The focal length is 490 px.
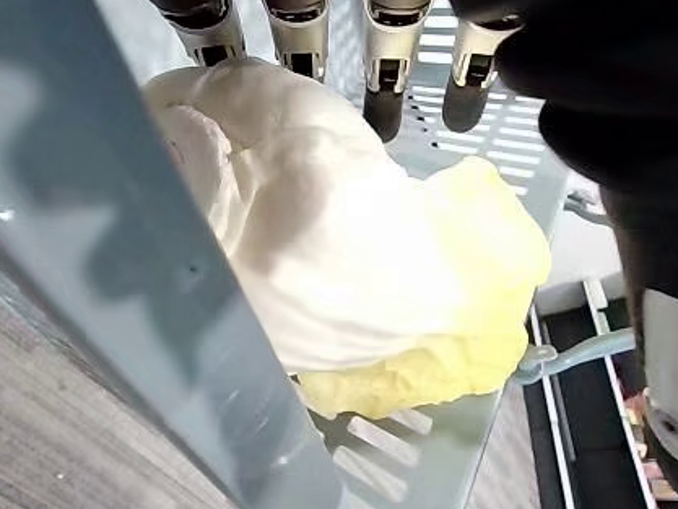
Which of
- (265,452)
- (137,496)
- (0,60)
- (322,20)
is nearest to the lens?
(0,60)

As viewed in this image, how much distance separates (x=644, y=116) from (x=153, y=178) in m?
0.075

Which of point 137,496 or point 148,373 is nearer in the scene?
point 148,373

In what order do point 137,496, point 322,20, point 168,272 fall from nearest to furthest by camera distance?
point 168,272 < point 322,20 < point 137,496

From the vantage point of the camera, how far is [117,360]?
74mm

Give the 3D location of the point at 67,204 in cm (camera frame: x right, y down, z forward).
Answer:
(-3.4, -0.6, 6.3)

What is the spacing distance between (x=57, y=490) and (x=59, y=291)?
2.687 feet

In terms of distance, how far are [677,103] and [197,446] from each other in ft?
0.317

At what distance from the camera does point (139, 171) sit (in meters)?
0.068

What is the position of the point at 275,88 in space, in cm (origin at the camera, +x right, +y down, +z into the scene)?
(-1.6, -4.3, 12.7)

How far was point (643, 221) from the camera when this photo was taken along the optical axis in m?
0.092

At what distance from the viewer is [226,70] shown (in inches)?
4.80

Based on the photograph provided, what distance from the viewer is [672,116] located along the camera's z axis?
7.3 cm

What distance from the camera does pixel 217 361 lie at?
0.088m

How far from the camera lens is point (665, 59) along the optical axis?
6.7 cm

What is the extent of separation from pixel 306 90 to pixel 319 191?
30 mm

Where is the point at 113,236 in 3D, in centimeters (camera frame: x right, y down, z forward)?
(-3.1, -0.2, 6.8)

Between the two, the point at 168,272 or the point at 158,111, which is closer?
the point at 168,272

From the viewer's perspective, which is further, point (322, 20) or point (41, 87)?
point (322, 20)

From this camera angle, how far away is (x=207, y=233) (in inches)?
3.11

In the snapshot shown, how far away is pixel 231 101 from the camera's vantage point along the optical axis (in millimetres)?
127

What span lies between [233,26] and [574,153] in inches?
3.34

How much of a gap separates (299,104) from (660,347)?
108 millimetres
